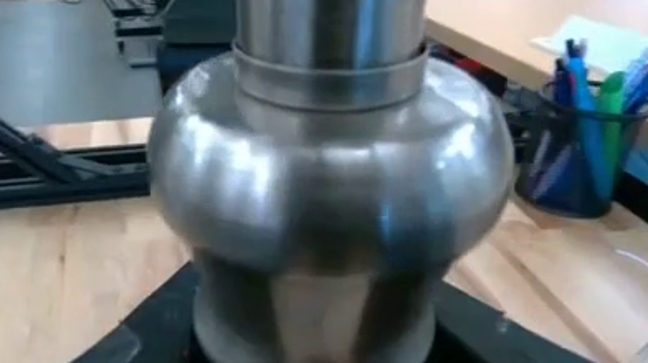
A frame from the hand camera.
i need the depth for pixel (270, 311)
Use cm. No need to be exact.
Roughly 6 cm from the viewpoint.
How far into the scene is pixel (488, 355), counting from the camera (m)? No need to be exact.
I'd say 0.07 m.
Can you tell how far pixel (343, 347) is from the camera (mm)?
Looks like 65 mm.
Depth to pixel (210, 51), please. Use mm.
That's 409 mm.
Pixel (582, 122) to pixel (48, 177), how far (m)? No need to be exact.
Close to 0.46 m.
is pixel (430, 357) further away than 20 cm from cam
No
